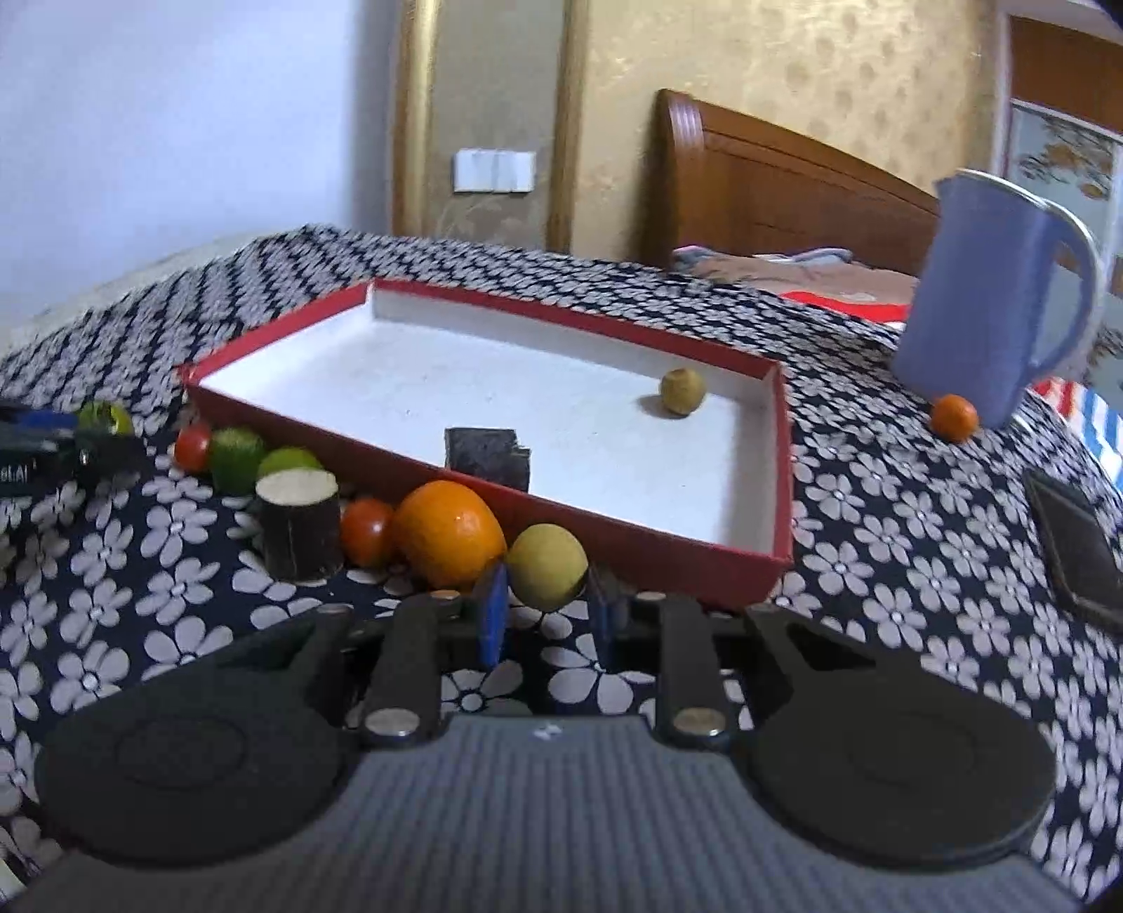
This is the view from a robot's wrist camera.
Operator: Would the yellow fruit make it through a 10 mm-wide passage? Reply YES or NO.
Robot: NO
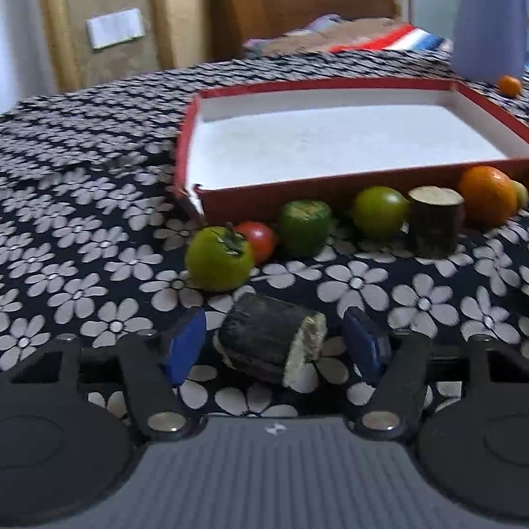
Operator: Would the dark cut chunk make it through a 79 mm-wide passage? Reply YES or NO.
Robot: YES
